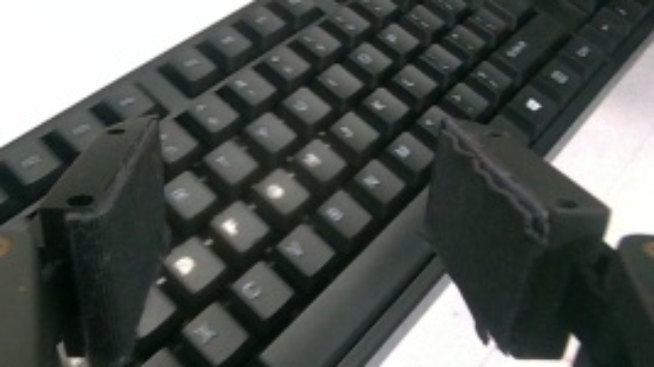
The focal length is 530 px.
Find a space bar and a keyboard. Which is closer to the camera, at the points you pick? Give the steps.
Space bar: pixel (307, 348), depth ≈ 14.8 cm
Keyboard: pixel (481, 18), depth ≈ 23.0 cm
Compare the depths: 14.8 < 23.0
Answer: space bar
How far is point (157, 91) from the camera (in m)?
0.190
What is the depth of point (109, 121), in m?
0.181
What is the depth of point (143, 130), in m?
0.104
